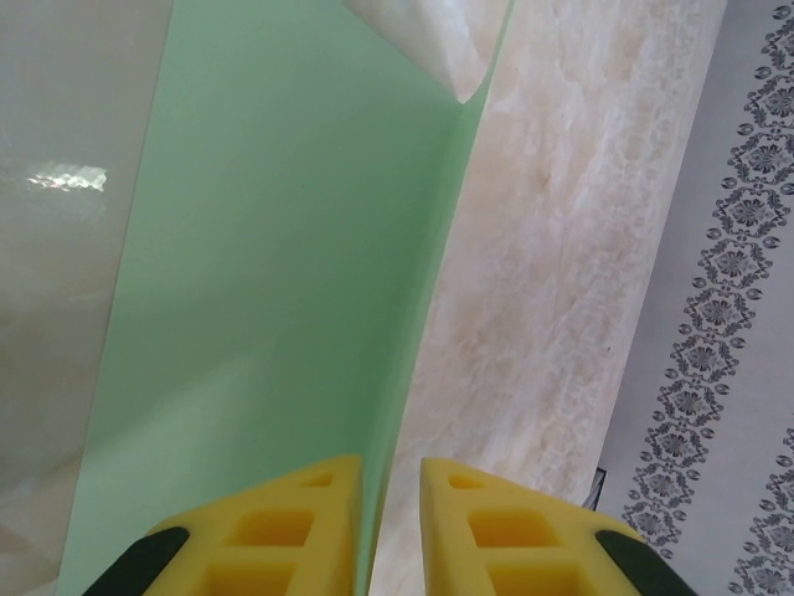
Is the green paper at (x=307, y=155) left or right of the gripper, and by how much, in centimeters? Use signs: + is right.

-2.0

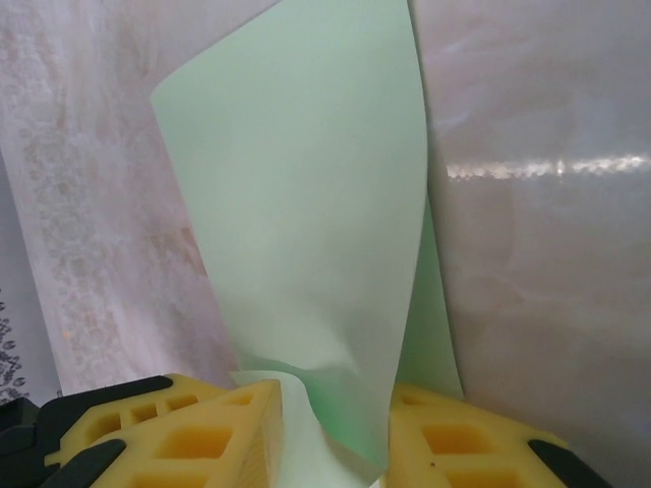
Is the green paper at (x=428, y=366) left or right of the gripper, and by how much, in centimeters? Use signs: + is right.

2.2

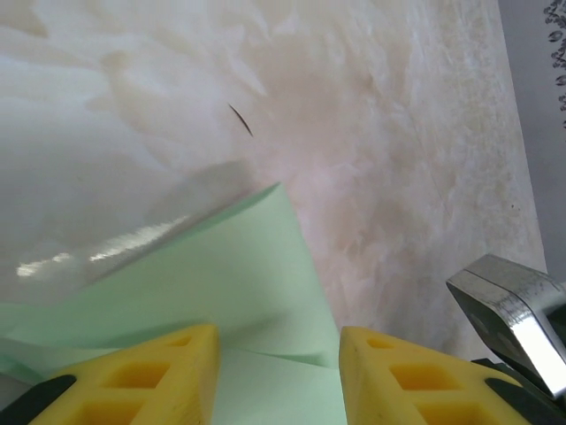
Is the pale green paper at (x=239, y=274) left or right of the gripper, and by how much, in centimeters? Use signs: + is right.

-1.3

